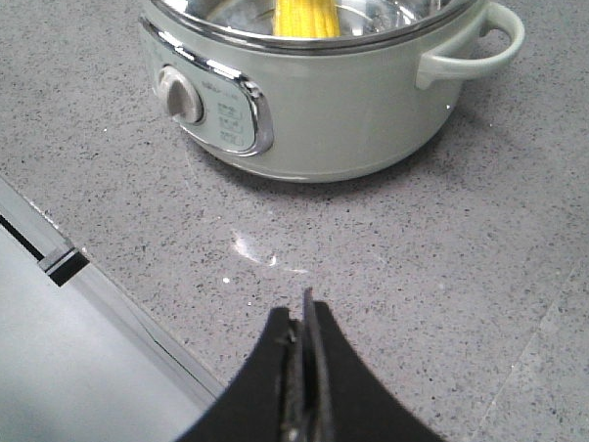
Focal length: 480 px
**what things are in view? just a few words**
electric pot, yellow corn-like item, speckled countertop, dark gripper

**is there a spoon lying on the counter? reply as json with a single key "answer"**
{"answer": "no"}

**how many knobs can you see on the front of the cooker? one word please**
one

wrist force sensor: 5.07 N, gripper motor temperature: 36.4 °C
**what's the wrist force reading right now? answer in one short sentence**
the wrist force sensor reads 5.07 N.

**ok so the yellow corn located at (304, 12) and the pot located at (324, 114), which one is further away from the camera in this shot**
The yellow corn.

